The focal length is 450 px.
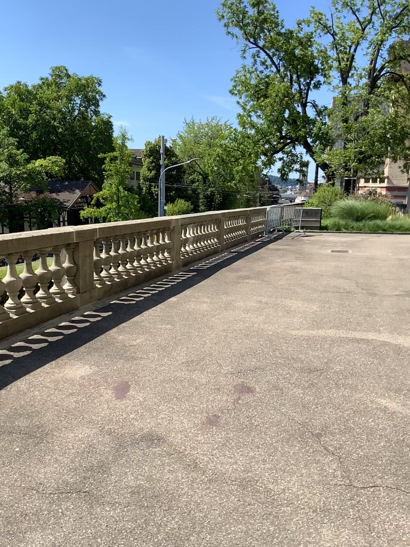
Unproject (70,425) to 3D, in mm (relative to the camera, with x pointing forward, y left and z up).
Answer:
(3027, 890, -1050)

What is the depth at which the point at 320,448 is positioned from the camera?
8.89 ft

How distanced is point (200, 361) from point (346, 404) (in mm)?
1404

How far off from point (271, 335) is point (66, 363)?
213 centimetres

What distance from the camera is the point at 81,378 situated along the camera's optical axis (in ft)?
12.5

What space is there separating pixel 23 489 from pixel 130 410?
0.95 metres

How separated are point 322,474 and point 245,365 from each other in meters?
1.67

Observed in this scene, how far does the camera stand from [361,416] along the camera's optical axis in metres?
3.10

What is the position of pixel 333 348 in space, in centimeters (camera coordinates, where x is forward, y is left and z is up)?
(443, -126, -79)

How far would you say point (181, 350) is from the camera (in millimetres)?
4523

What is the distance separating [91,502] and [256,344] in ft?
8.75

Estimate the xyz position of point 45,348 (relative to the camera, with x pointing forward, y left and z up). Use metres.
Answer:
(4.57, 1.60, -0.81)

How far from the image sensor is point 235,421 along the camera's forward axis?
10.0 feet

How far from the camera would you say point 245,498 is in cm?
227

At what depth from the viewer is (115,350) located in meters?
4.53

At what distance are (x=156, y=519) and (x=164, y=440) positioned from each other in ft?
2.30

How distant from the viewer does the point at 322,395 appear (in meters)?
3.44

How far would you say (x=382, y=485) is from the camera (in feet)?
7.77
